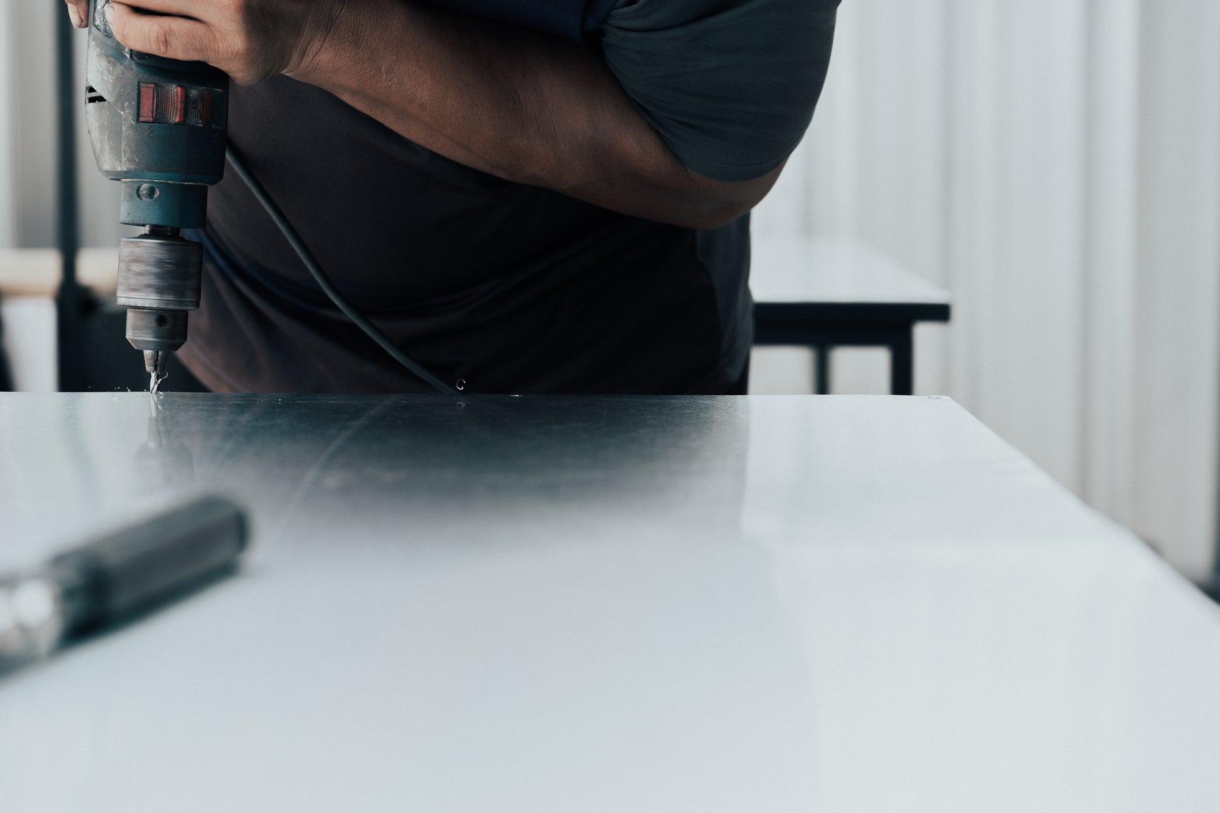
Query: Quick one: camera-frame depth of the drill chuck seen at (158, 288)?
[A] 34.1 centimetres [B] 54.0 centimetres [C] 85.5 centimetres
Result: [C] 85.5 centimetres
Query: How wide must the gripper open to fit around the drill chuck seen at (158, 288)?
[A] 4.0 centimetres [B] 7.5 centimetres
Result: [A] 4.0 centimetres
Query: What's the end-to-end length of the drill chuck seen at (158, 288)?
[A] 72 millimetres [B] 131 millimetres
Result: [A] 72 millimetres
